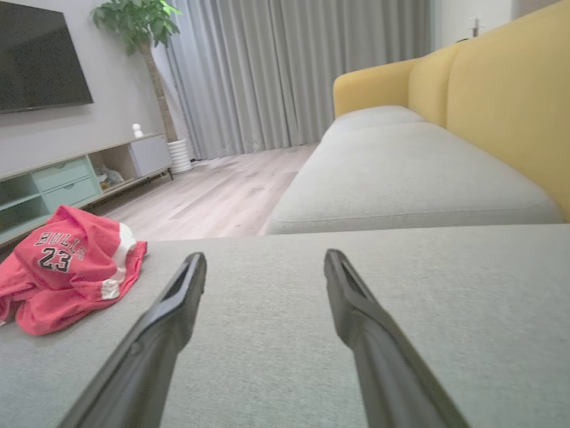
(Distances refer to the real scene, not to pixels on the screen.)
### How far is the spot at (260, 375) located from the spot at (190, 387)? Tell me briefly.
Estimated: 5.7 cm.

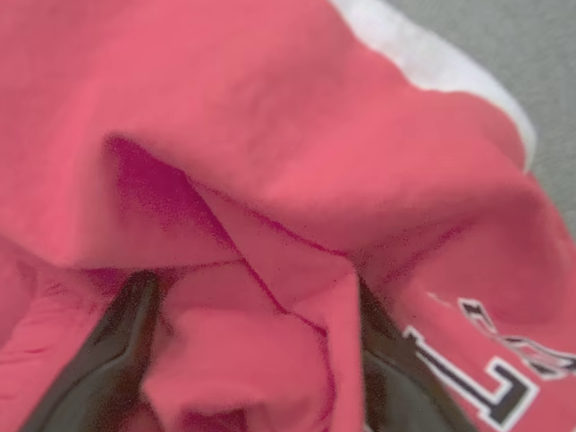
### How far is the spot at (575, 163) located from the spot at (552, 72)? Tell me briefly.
Estimated: 4.3 cm.

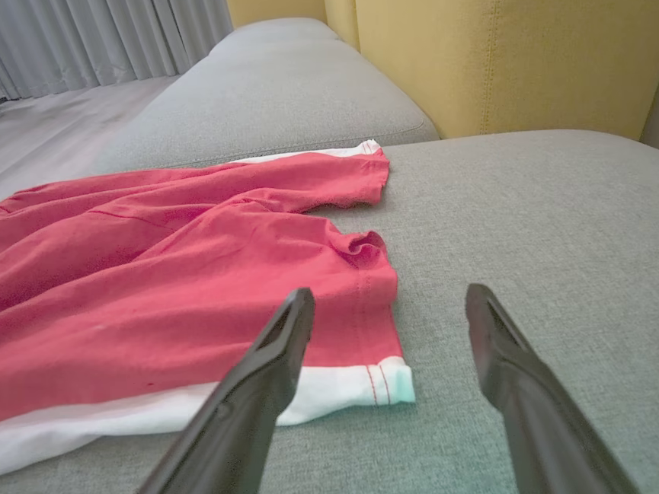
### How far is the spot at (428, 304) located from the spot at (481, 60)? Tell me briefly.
Estimated: 45.0 cm.

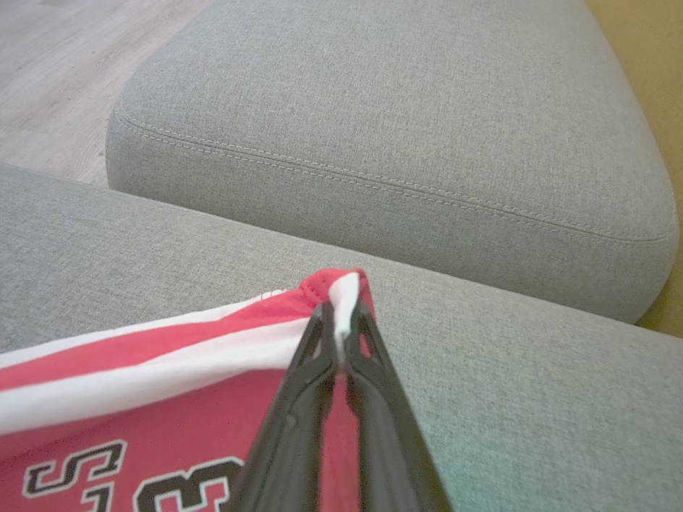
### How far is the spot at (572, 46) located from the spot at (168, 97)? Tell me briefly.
Estimated: 45.4 cm.

